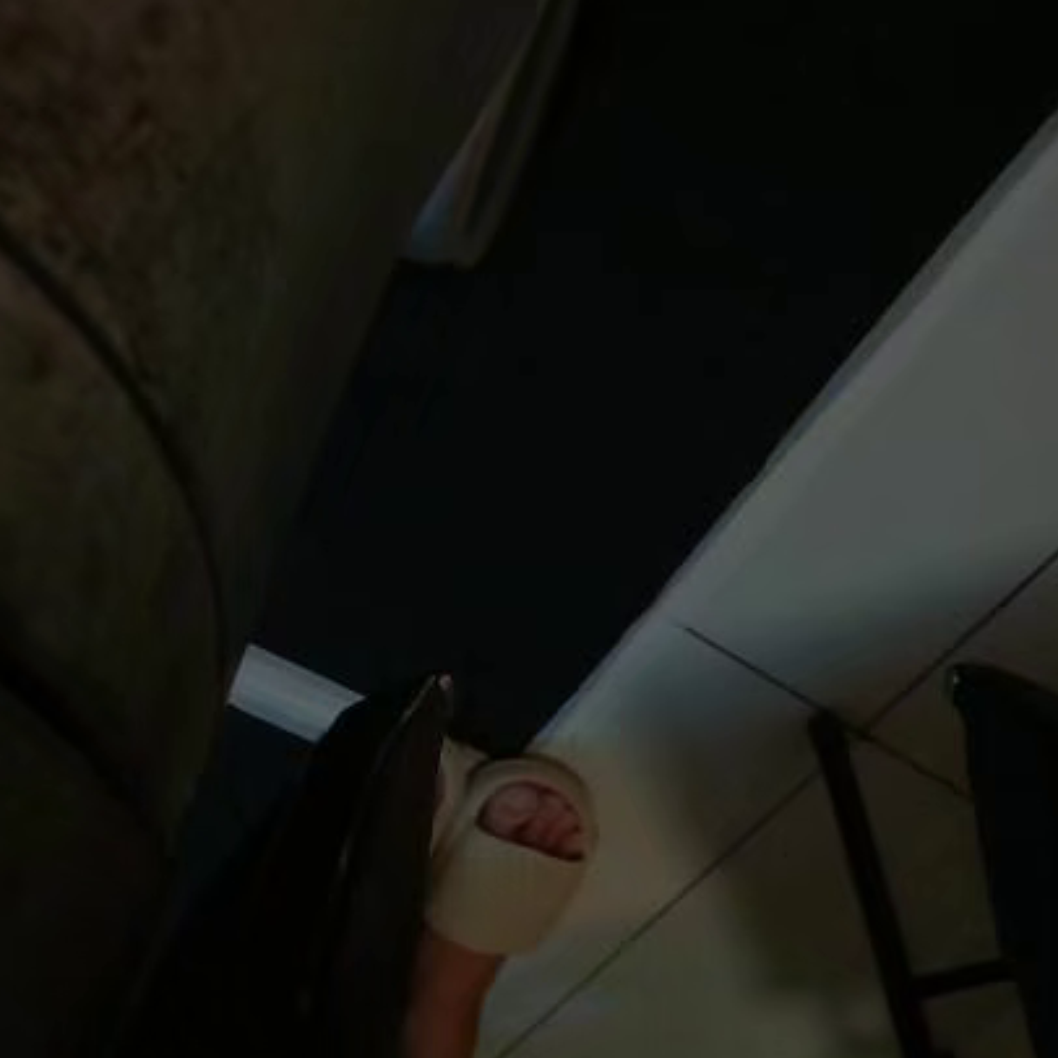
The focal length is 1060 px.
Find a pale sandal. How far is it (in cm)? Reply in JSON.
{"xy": [501, 892], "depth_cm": 68.0}
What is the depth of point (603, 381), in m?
0.54
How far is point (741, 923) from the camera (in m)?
0.76
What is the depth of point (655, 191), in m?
0.48
